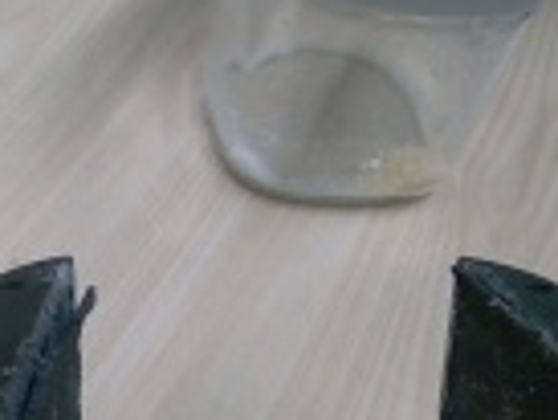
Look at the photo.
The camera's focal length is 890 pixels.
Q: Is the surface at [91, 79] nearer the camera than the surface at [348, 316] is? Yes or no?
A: no
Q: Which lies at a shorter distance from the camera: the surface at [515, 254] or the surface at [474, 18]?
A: surface at [474, 18]
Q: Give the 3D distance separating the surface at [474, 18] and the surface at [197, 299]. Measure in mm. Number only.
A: 94
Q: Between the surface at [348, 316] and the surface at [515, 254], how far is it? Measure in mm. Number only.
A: 60
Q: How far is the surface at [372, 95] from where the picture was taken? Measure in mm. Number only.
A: 229
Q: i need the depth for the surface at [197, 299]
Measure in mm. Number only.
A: 225
